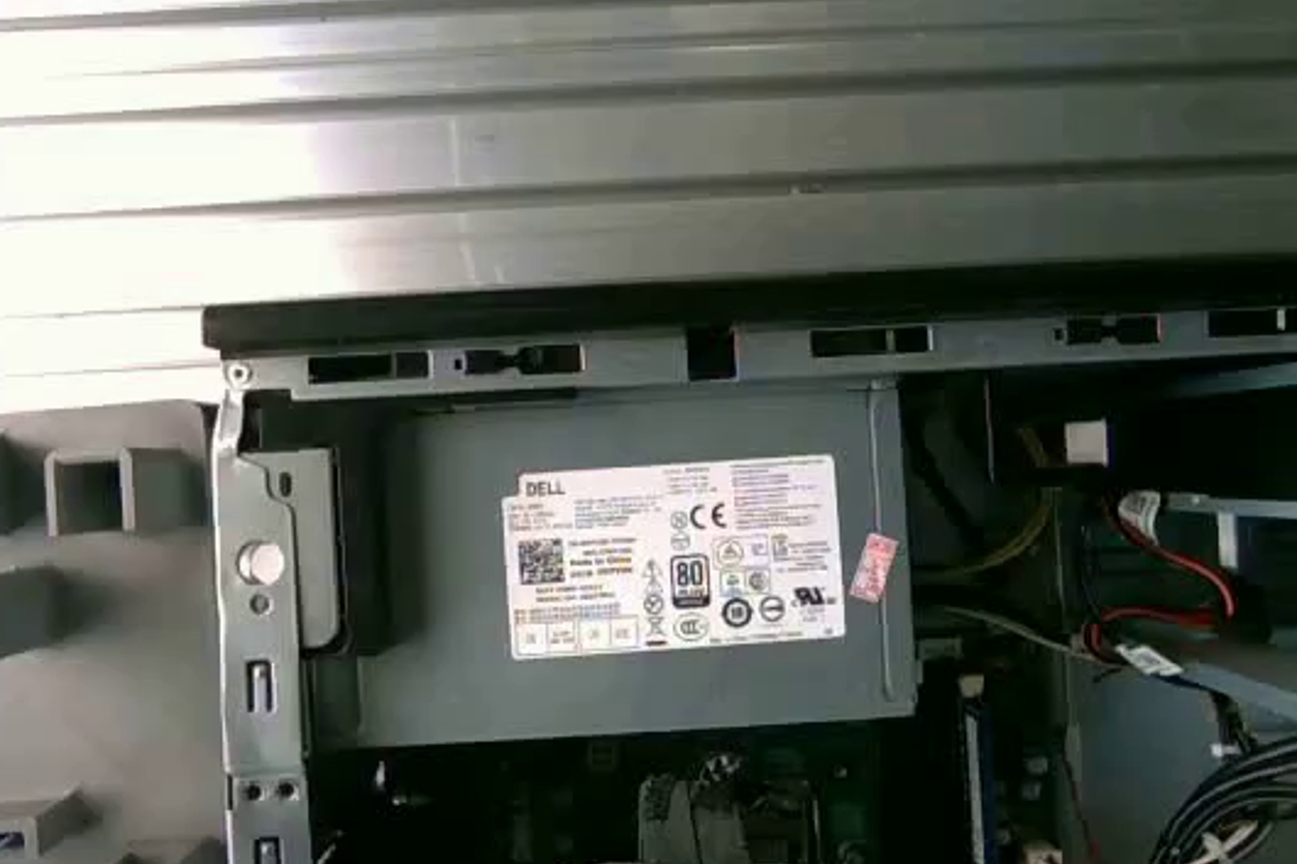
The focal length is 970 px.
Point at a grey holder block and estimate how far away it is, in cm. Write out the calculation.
Pixel: (133, 490)
Edges: (46, 493), (191, 489)
Size in the image = √((191 - 46)² + (493 - 489)²) = 145 px
True size ≈ 4.9 cm
Distance from the camera = focal length · true size / size in the image = 970 · 4.9 / 145 = 32.8 cm
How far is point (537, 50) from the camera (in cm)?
38.6
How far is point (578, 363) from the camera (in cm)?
21.7
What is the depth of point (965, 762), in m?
0.349
